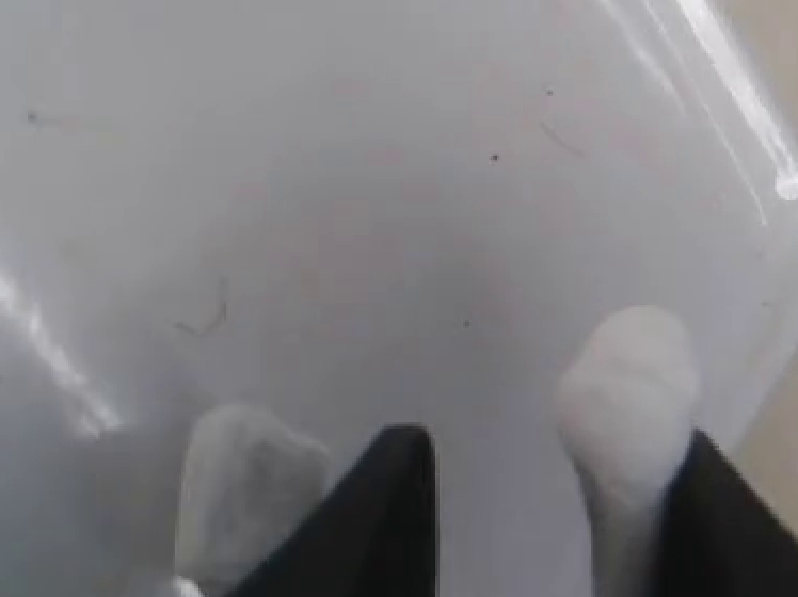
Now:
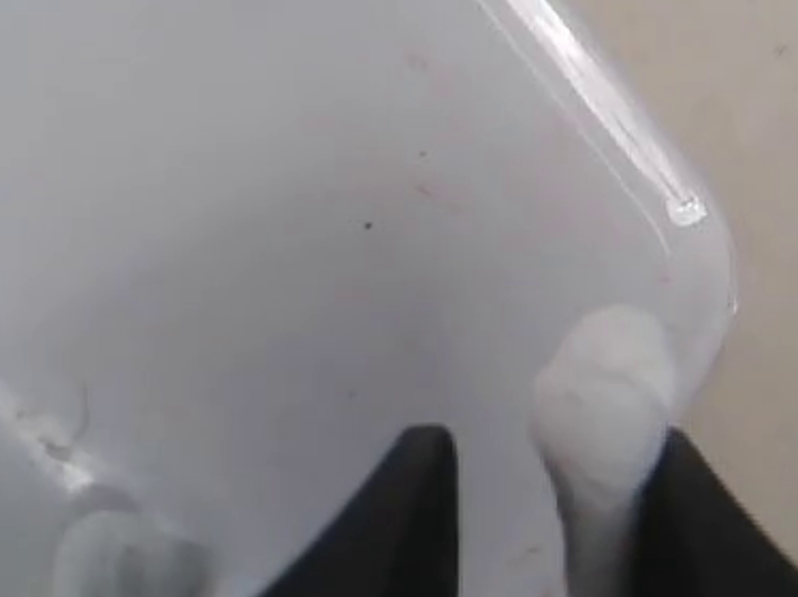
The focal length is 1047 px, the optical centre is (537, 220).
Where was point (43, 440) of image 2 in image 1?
[182, 325]
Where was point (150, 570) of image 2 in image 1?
[274, 469]
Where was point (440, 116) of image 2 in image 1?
[569, 55]
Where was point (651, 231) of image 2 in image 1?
[752, 201]
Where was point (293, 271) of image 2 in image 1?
[423, 191]
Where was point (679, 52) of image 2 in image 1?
[790, 25]
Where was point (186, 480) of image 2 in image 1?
[312, 385]
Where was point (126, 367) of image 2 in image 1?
[266, 264]
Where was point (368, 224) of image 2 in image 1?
[494, 155]
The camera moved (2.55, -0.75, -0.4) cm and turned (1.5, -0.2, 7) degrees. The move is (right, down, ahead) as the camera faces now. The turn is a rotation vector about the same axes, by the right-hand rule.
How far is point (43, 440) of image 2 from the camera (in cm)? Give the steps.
In image 1: (182, 325)
Lens distortion: small
Without the rotation = (182, 325) rotated by (-1.5, 0.2, -7) degrees = (202, 395)
Disparity in x = 202 - 43 = 159 px
Pixels from centre = 202 - 537 = -335 px
Depth = (focal length * move right - pixels from centre * move ahead) / disparity = (1047 * 2.55 - (-335) * (-0.4)) / 159 = (2669.85 - 134) / 159 = 2535.85 / 159 = 15.9 cm
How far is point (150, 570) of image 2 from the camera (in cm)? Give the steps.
In image 1: (274, 469)
Lens distortion: small
Without the rotation = (274, 469) rotated by (-1.5, 0.2, -7) degrees = (310, 528)
Disparity in x = 310 - 150 = 160 px
Pixels from centre = 310 - 537 = -227 px
Depth = (focal length * move right - pixels from centre * move ahead) / disparity = (1047 * 2.55 - (-227) * (-0.4)) / 160 = (2669.85 - 90.8) / 160 = 2579.05 / 160 = 16.1 cm
